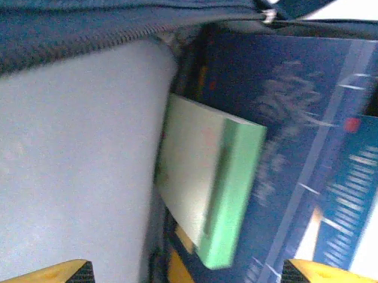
> How far sideways must you move the gripper to be aligned with the navy book @ (x=284, y=107)?
A: right: 5.3 centimetres
B: left: 5.3 centimetres
A
> Relative to the claw's center line in the wrist camera, how far up or down is the navy book @ (x=284, y=107)?
A: down: 2.9 centimetres
B: up: 2.9 centimetres
B
> Can you see if the lighter blue book @ (x=363, y=175) is left of the fingertips?
A: No
B: Yes
A
> Could you estimate how far the navy book @ (x=284, y=107) is from the camera?
A: 4.8 centimetres
B: 16.2 centimetres
C: 2.6 centimetres
D: 8.8 centimetres
B
> How far to go forward till I'm level with the lighter blue book @ (x=363, y=175)?
A: 5.7 centimetres
B: 24.7 centimetres
C: 11.8 centimetres
A
